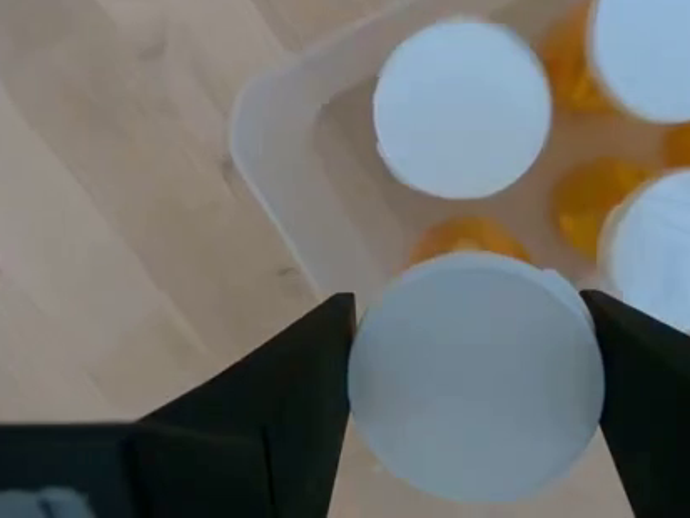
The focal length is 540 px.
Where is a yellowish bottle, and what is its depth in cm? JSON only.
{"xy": [597, 184], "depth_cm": 19.7}
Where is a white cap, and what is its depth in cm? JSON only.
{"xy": [463, 92], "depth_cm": 13.4}
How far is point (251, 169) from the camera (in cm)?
20.2
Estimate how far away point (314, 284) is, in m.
0.21
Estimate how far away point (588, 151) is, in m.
0.20
